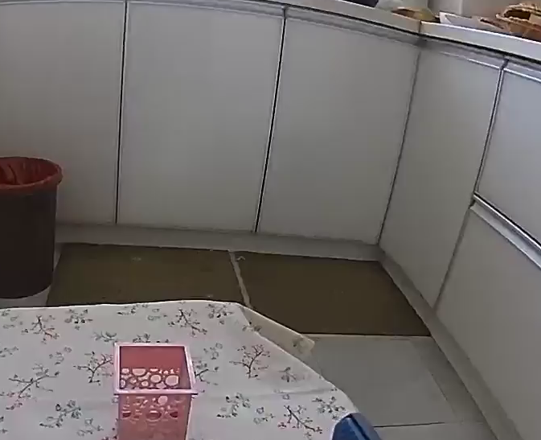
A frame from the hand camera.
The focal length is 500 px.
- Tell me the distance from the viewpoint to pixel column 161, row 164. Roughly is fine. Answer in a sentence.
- That's 1.3 m.
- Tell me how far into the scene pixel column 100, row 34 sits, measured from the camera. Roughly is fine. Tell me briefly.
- Looks like 1.1 m.
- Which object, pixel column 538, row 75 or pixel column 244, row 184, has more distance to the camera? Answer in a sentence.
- I'd go with pixel column 244, row 184.
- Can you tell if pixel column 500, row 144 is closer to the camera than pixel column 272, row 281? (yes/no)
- Yes
